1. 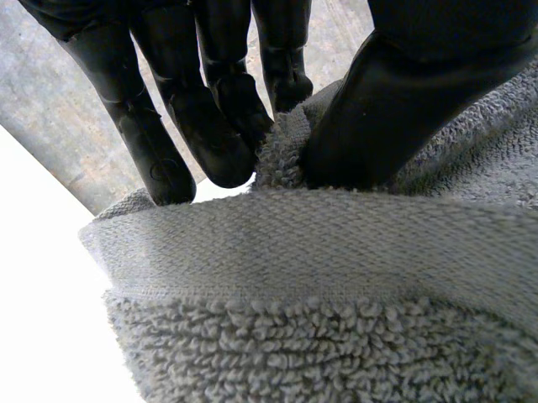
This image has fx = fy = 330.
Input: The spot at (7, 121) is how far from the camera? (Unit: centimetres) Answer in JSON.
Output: {"value_cm": 52.2}
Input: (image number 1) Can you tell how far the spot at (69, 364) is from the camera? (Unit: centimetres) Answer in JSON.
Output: {"value_cm": 61.7}
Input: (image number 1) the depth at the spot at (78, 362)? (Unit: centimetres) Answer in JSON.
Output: {"value_cm": 62.5}
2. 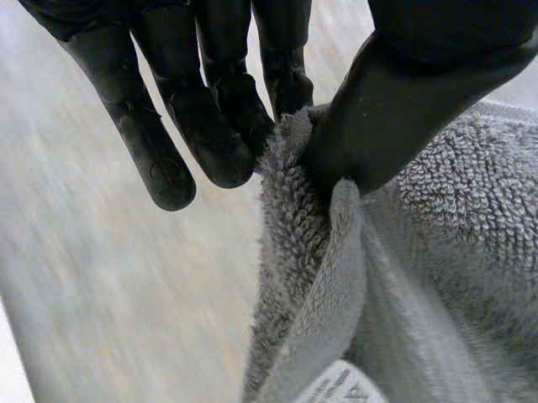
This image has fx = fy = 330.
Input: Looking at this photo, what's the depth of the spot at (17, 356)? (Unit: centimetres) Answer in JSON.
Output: {"value_cm": 42.5}
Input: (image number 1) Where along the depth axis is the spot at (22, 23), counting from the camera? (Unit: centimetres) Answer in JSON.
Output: {"value_cm": 48.8}
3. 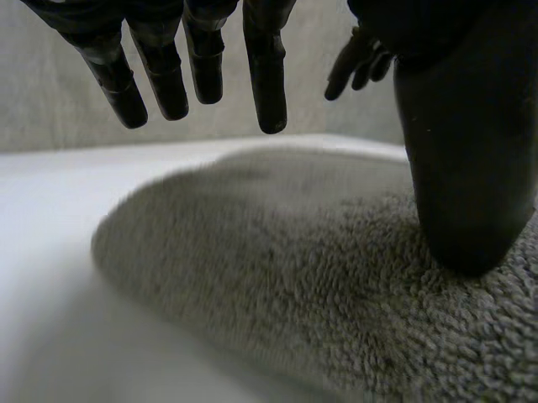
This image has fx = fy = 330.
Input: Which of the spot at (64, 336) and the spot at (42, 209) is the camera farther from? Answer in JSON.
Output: {"value": "spot at (42, 209)"}
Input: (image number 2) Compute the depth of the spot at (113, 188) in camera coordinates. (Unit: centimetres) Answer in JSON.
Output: {"value_cm": 48.9}
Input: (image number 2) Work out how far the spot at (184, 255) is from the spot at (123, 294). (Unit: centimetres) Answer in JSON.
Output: {"value_cm": 10.0}
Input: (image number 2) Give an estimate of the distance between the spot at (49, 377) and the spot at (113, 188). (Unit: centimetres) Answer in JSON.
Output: {"value_cm": 27.1}
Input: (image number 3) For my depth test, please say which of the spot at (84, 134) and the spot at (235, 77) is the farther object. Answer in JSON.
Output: {"value": "spot at (235, 77)"}
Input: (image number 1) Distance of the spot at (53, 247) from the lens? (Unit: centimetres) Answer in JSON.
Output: {"value_cm": 55.5}
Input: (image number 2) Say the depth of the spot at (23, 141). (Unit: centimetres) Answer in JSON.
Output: {"value_cm": 47.5}
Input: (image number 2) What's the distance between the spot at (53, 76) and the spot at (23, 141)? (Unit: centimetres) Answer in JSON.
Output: {"value_cm": 10.8}
